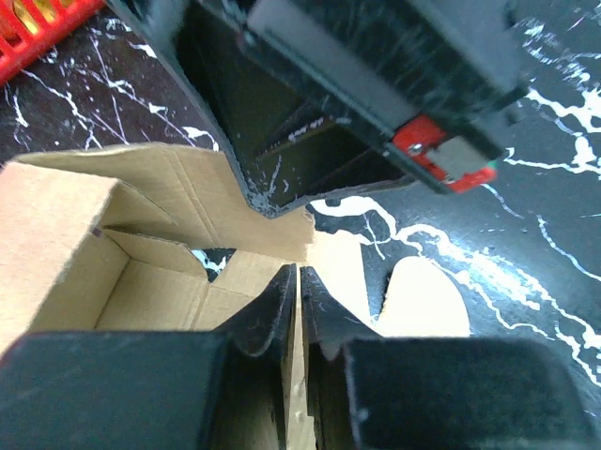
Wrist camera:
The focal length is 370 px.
[request] To slide the box near (114,232) toward the centre of the photo, which side of it should you push on, right or left?
[reply] left
[request] To slip past the basket near (32,23) without contact, should the gripper travel along the right or left part of the frame?
[reply] right
[request] A card covers exactly one half of the image, left or right. Which half must it be if the part of the basket near (32,23) is showing?
[reply] right
